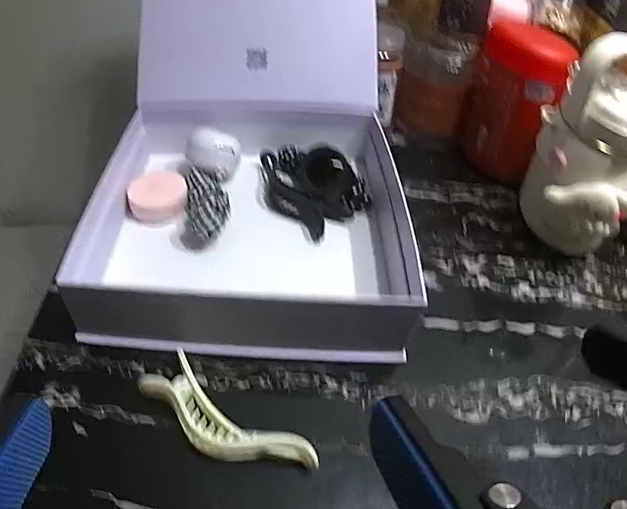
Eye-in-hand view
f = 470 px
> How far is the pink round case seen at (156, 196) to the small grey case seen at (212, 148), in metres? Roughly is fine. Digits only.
0.06
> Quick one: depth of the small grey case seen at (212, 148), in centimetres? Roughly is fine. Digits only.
38
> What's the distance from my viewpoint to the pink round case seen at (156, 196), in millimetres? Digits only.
361
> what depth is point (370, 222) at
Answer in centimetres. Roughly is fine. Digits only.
39
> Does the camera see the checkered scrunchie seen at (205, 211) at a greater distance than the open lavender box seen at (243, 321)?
Yes.
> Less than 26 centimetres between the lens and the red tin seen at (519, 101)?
No.
